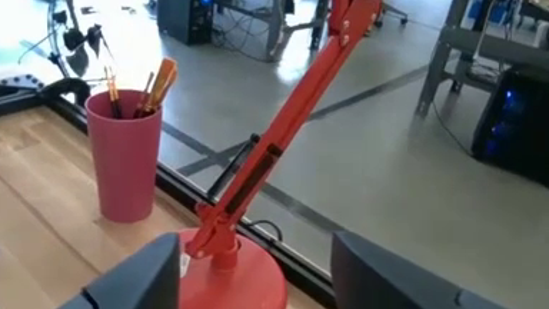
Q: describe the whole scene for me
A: A wooden work surface with a dark edge holds a pinkish-red cup of brushes and a red stand with a round base and a slanted arm. Two dark gripper fingers show at the bottom of the frame. Behind the table is a smooth grey floor with dark lines, workbenches, cables and black computer towers with blue lights.
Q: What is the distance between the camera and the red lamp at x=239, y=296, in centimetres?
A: 40 cm
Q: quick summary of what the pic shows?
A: A robot gripper's view of a red desk lamp and a cup of brushes on a wooden table, in a room with workbenches and computers.
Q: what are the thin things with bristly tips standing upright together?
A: They look like paintbrushes.
